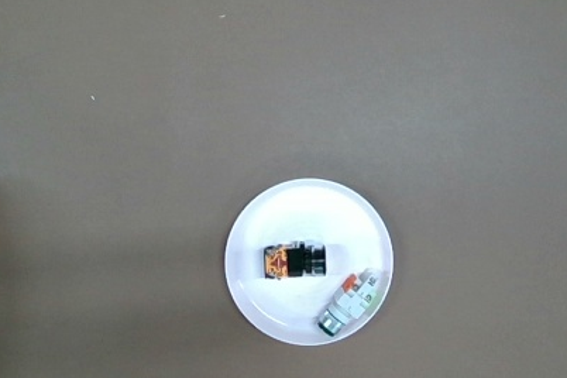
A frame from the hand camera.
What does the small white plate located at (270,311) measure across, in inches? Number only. 7.3
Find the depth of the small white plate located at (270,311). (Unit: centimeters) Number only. 61.1
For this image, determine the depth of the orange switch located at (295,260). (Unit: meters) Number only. 0.582
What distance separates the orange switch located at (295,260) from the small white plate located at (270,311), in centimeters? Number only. 7.2
